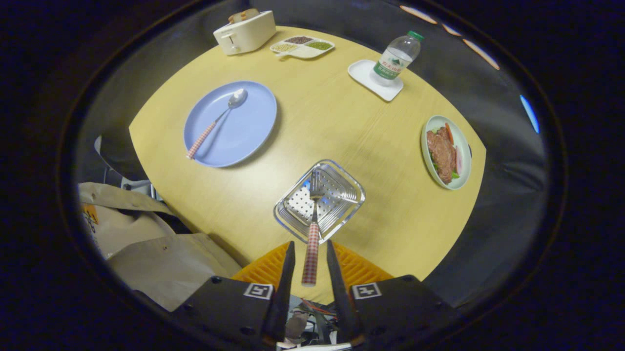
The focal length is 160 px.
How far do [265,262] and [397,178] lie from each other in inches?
11.87

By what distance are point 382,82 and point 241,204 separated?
45.1 centimetres

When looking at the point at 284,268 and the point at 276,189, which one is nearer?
the point at 284,268

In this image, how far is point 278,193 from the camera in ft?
0.955

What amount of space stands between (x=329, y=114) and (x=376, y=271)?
1.016ft

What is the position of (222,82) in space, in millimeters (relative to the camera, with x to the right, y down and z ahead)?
(-244, -299, 282)

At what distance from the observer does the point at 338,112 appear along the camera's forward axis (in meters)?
0.299

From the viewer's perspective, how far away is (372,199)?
302 mm

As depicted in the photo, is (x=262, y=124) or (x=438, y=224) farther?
(x=438, y=224)

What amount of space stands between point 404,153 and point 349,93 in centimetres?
19.4

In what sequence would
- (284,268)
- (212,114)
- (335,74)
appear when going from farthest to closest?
(335,74), (212,114), (284,268)

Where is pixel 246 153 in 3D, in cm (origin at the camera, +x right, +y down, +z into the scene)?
(-12.7, -5.8, 26.8)

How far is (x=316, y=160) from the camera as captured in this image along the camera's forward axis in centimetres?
29.6

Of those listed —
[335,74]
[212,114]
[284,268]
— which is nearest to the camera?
[284,268]

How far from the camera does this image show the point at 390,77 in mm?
265

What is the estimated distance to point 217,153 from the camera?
27.3 centimetres

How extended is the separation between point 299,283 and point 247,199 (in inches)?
9.62

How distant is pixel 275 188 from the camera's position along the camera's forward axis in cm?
29.1

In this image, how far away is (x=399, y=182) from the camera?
0.305 m

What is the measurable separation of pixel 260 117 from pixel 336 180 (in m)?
0.204

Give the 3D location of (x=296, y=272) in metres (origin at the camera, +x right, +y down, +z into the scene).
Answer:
(-0.042, 0.224, 0.291)

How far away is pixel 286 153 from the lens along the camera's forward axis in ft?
0.959
